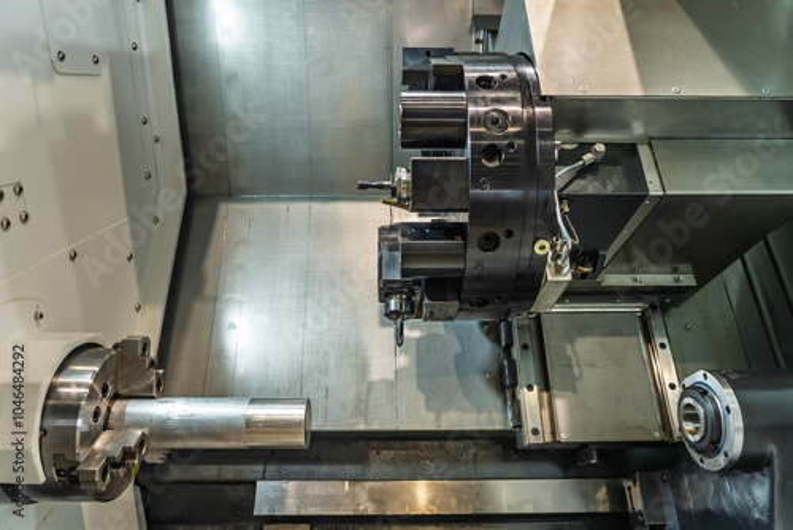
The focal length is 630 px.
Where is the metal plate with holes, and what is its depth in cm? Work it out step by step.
Location: (600, 378)
Edges: (573, 313), (628, 440)
Size in the image = √((628 - 573)² + (440 - 313)²) = 138 px
Real size ≈ 31.4 cm
Distance from the camera = focal length · real size / size in the image = 630 · 31.4 / 138 = 143.3 cm
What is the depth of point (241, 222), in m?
1.716
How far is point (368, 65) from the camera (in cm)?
168.6
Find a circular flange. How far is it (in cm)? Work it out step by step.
Location: (711, 421)
Edges: (700, 370), (720, 468)
Size in the image = √((720 - 700)² + (468 - 370)²) = 100 px
Real size ≈ 18.4 cm
Distance from the camera = focal length · real size / size in the image = 630 · 18.4 / 100 = 115.9 cm
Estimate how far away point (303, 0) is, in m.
1.651
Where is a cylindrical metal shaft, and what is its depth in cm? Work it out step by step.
Location: (218, 422)
Edges: (110, 418), (310, 426)
Size in the image = √((310 - 110)² + (426 - 418)²) = 200 px
Real size ≈ 33.8 cm
Distance from the camera = focal length · real size / size in the image = 630 · 33.8 / 200 = 106.5 cm
